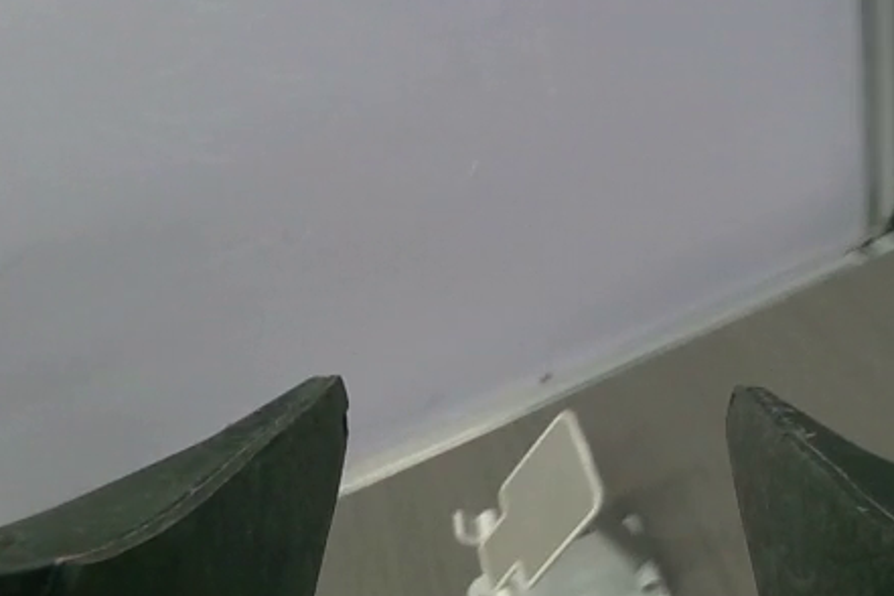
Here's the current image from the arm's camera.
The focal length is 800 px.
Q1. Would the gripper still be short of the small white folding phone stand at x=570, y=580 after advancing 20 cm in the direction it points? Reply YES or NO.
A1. NO

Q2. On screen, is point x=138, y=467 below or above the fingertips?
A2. below

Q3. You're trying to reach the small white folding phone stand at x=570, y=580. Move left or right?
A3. right

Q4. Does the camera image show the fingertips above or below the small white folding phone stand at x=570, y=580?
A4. above

